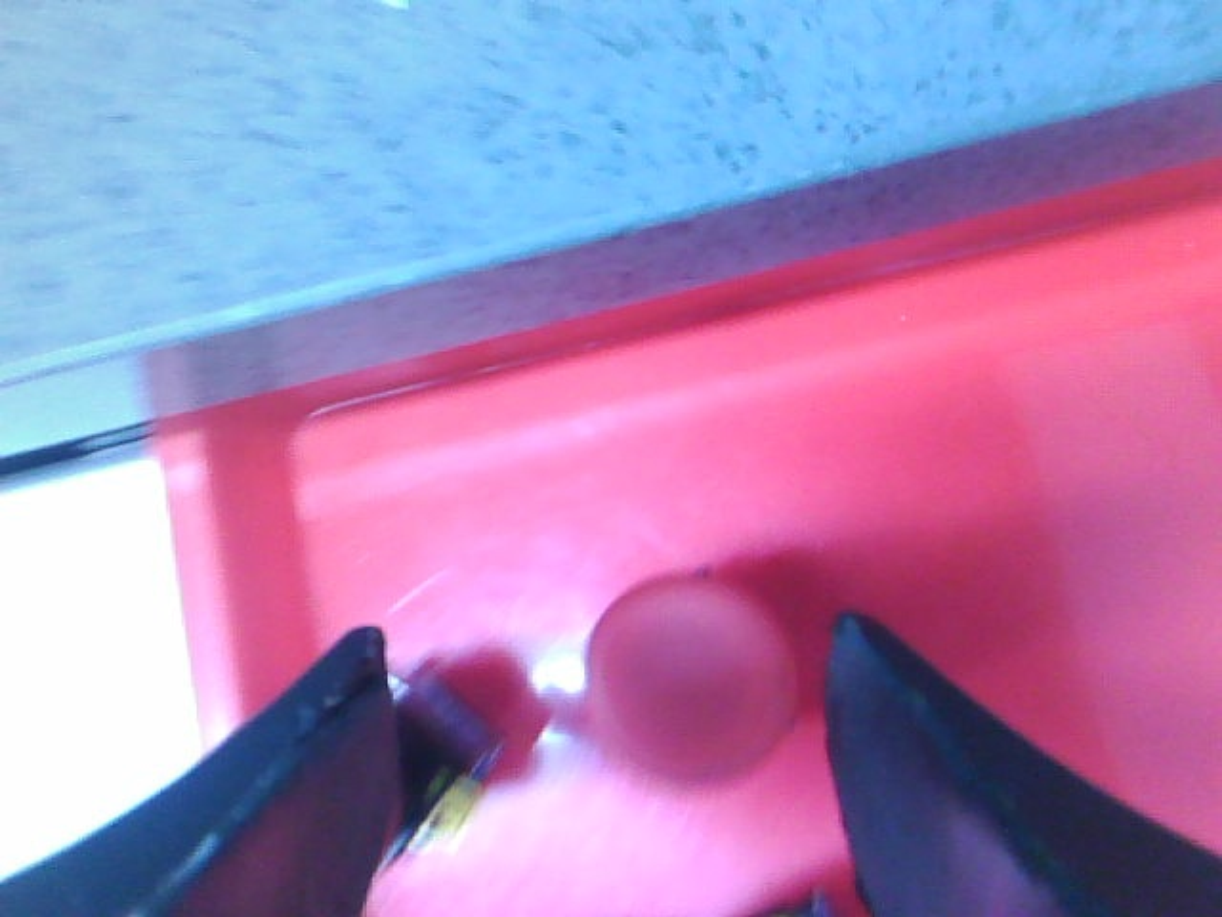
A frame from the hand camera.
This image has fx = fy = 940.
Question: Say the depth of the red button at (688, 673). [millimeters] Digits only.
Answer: 162

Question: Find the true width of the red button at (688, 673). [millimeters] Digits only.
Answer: 37

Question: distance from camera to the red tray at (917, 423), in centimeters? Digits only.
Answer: 23.7

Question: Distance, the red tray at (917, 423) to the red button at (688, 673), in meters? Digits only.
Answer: 0.108

